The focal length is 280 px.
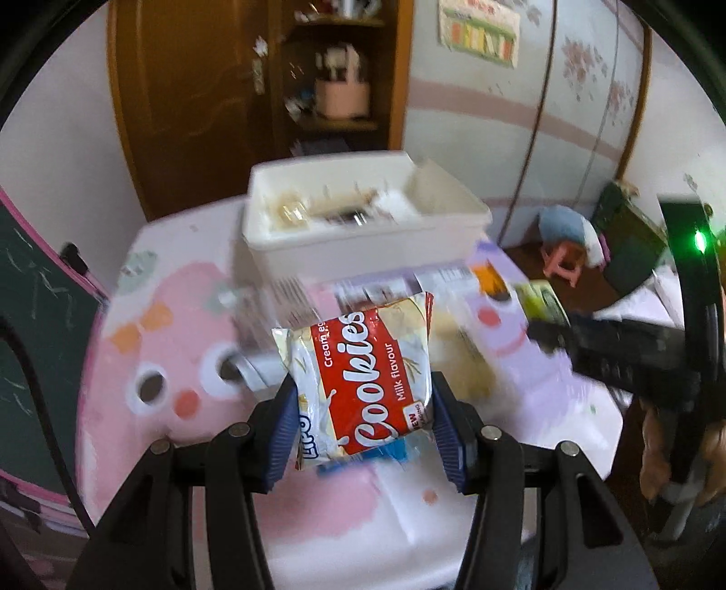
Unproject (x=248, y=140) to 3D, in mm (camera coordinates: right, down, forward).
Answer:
(-597, -889, 1196)

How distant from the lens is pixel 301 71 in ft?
3.231

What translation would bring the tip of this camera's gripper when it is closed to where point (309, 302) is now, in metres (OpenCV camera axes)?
(-0.048, -0.040, 0.128)

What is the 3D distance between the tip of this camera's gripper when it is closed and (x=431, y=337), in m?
0.161

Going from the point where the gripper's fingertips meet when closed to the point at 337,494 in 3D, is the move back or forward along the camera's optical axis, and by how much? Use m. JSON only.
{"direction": "forward", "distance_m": 0.066}

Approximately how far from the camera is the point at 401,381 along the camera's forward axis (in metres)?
0.100

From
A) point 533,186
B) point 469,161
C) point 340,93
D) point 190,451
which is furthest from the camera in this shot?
point 533,186

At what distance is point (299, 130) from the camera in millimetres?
1220

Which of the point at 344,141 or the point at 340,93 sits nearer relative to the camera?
the point at 340,93

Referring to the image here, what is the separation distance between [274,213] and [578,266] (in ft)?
5.663

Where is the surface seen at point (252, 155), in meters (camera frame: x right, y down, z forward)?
(-0.588, -0.828, 1.271)

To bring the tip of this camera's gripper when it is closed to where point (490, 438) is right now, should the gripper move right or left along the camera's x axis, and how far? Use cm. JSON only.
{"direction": "right", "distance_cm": 3.8}

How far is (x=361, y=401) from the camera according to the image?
98mm

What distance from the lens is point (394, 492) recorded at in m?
0.198

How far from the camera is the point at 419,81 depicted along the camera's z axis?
0.710 m

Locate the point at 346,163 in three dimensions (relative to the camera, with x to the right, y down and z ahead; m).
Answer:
(-0.027, -0.261, 0.456)

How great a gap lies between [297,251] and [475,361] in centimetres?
21.9

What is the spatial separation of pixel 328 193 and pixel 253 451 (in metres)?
0.494

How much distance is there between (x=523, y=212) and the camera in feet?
4.496

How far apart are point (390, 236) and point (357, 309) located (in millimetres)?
93

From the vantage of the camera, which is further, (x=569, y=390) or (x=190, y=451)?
(x=569, y=390)

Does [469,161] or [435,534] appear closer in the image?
[435,534]

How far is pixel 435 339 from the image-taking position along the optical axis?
10.79 inches

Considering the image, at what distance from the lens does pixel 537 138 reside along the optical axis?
0.992m

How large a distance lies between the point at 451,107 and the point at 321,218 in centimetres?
81.2

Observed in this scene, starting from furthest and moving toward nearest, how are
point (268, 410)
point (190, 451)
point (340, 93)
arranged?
point (340, 93)
point (268, 410)
point (190, 451)

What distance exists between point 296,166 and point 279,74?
42.45 inches
